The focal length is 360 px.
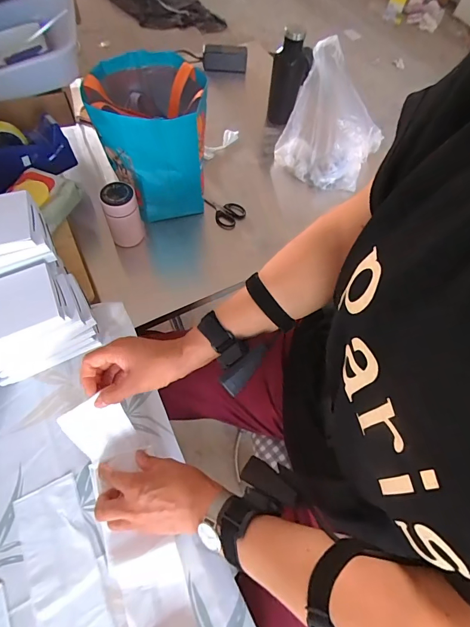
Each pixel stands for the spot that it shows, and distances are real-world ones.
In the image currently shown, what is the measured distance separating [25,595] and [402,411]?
497mm

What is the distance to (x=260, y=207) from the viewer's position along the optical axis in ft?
2.690

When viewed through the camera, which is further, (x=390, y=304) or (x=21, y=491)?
(x=21, y=491)

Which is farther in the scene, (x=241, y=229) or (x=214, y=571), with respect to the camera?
(x=241, y=229)

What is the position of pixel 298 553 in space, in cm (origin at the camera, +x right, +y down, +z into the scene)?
(5.7, 21.2, 34.2)

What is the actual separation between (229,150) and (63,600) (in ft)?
2.961

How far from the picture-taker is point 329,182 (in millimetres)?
842

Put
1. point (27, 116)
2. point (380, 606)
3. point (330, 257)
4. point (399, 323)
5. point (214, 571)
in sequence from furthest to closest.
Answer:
1. point (27, 116)
2. point (214, 571)
3. point (330, 257)
4. point (380, 606)
5. point (399, 323)

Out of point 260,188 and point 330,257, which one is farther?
point 260,188

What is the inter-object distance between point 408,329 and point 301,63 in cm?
86.0

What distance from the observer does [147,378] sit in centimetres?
42.9

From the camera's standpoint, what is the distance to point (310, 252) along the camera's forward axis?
396mm

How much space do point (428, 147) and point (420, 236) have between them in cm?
8.6

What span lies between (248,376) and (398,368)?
20.3 cm

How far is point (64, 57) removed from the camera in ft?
2.241

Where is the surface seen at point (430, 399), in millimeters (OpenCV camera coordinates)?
(118, 50, 224)

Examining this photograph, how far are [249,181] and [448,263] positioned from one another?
0.692 m

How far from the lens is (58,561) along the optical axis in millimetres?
471

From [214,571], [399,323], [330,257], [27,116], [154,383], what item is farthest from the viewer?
[27,116]

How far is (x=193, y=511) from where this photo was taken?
16.51 inches

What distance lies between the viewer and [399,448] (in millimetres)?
246

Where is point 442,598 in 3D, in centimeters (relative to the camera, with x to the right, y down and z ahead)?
(15.1, 20.4, 28.1)

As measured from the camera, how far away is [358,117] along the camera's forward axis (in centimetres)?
75.8
